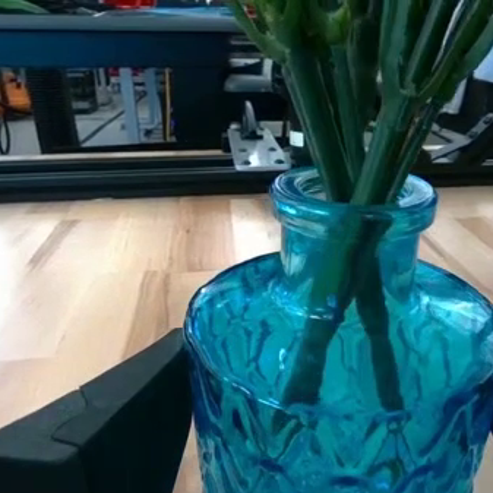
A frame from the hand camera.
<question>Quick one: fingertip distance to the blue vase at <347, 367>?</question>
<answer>3.3 centimetres.</answer>
